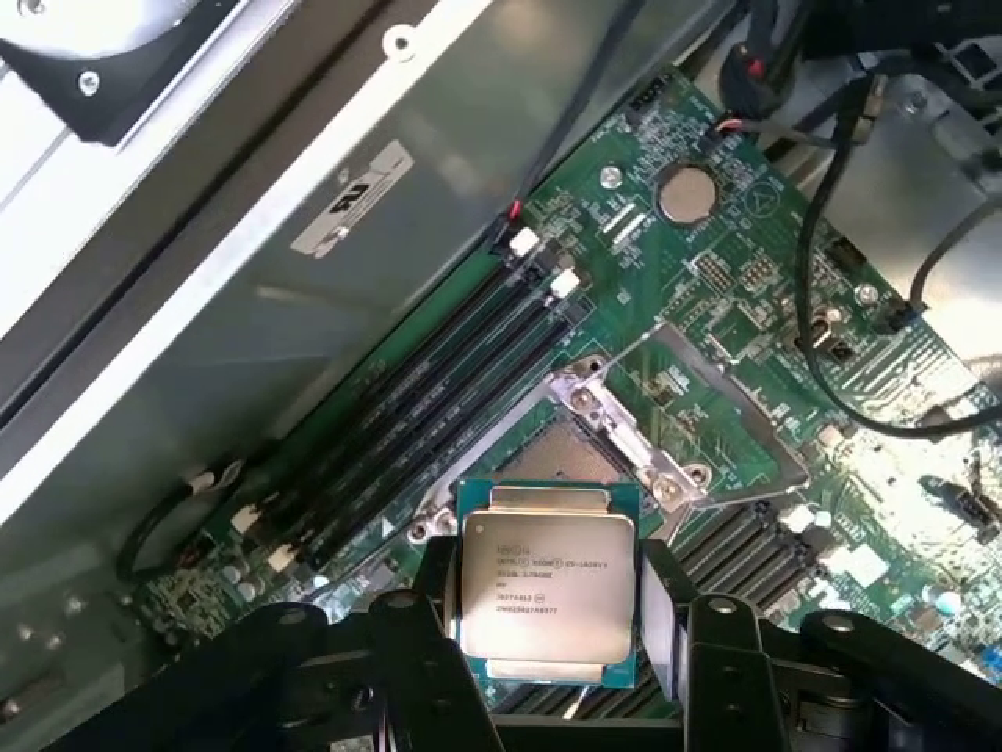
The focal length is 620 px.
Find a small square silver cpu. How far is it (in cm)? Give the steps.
Location: (548, 578)
Edges: (547, 489), (547, 677)
Size in the image = 677 - 489 = 188 px
Physical size ≈ 4.1 cm
Distance from the camera = focal length × physical size / size in the image = 620 × 4.1 / 188 = 13.5 cm
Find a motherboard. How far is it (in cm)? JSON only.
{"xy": [617, 343], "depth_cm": 23.4}
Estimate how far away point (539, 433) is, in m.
0.235
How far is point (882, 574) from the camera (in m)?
0.229
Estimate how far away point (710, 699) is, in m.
0.076
